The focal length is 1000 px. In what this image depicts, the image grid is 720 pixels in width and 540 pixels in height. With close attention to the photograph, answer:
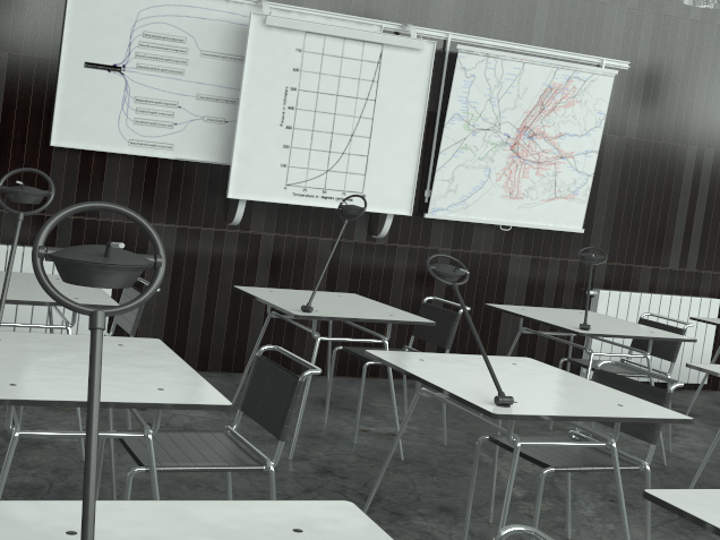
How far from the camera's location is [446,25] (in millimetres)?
6430

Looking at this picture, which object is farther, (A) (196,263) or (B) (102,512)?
(A) (196,263)

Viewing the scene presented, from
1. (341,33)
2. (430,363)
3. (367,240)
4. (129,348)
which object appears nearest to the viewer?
(129,348)

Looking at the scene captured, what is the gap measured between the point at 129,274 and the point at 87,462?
0.68 ft

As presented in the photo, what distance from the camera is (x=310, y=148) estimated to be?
5.92 meters

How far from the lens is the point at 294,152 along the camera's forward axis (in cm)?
588

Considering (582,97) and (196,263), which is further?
(582,97)

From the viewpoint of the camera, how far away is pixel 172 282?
593 cm

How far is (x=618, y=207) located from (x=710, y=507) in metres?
5.12

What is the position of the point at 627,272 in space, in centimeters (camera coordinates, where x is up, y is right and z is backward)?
(-1, 187, -724)

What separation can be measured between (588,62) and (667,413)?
4.18 meters

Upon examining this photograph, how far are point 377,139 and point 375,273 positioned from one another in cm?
89

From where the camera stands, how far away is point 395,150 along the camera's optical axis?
6.14 meters

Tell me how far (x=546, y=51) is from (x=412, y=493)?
3.59m

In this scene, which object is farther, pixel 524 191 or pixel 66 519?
pixel 524 191

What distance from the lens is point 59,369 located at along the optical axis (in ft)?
8.90

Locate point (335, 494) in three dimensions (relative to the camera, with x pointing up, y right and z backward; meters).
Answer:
(-0.90, -0.10, -4.09)

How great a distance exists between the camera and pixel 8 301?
382cm

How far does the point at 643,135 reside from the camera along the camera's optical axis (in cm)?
713

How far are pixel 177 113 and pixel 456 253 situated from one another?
2.08 m

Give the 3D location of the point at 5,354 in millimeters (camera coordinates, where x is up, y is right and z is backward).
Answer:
(-244, -1014, -2811)

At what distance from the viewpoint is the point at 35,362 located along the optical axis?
276 cm

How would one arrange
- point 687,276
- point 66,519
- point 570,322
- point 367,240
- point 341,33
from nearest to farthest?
point 66,519 < point 570,322 < point 341,33 < point 367,240 < point 687,276
